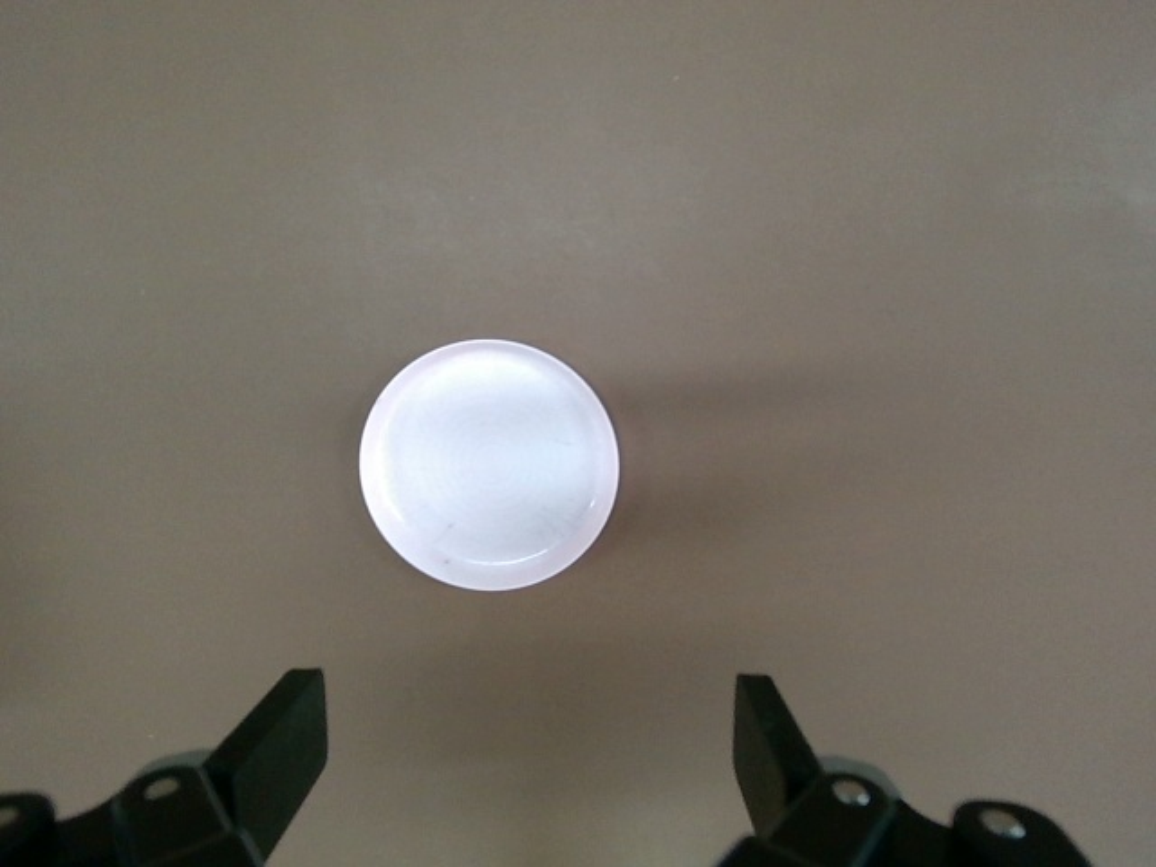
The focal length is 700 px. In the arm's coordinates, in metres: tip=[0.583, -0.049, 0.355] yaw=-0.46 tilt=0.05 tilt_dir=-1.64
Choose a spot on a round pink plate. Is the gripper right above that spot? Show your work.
Round pink plate: pixel (492, 465)
Where the gripper would land: (553, 438)
Gap right in the image ≈ -0.045 m
Gap up in the image ≈ -0.020 m
Image right, in the arm's axes = (cos(yaw), sin(yaw)) = (cos(-0.46), sin(-0.46)) = (0.896, -0.444)
Image up, in the arm's axes = (-sin(yaw), cos(yaw)) = (0.444, 0.896)
Move = gap right × image right + gap up × image up = -0.045 × (0.896, -0.444) + (-0.020) × (0.444, 0.896) = (-0.049, 0.002) m
Target = tip + move = (0.583, -0.049) + (-0.049, 0.002) = (0.534, -0.047) m
Length of the move = √((-0.049)² + 0.002²) = 0.049 m
Lined up (within 0.02 m)? 0.049 ≥ 0.02, so no
